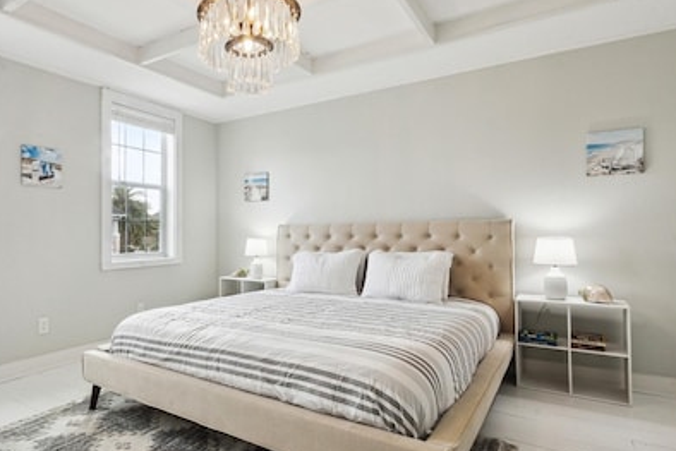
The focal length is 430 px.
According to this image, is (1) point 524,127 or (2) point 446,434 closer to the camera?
(2) point 446,434

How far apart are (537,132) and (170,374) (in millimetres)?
3096

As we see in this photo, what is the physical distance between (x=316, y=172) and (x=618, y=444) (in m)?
2.98

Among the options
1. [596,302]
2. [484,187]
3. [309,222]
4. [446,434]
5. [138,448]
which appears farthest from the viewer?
[309,222]

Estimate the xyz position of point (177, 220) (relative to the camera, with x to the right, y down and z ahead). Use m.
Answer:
(-1.73, -0.06, 4.35)

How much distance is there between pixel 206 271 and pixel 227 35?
3341mm

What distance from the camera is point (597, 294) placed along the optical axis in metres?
3.19

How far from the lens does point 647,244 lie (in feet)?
10.8

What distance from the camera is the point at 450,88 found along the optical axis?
12.5ft

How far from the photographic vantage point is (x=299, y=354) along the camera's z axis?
189cm

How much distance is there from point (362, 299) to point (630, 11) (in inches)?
96.2

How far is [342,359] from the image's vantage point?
71.4 inches

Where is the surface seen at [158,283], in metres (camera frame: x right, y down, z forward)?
(-1.85, 0.59, 4.13)

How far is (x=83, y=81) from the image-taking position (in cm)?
336

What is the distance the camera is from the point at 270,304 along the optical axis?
115 inches

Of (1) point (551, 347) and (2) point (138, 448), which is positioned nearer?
(2) point (138, 448)

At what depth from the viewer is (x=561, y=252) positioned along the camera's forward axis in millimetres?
3199

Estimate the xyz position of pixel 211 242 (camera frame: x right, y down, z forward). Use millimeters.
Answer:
(-1518, 198, 4881)

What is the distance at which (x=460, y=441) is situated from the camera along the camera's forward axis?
168cm

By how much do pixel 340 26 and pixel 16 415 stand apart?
10.7ft

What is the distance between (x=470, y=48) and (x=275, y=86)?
1.60 m

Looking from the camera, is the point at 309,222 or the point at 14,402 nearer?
the point at 14,402

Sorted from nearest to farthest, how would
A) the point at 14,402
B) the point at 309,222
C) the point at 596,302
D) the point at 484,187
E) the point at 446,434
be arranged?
the point at 446,434
the point at 14,402
the point at 596,302
the point at 484,187
the point at 309,222
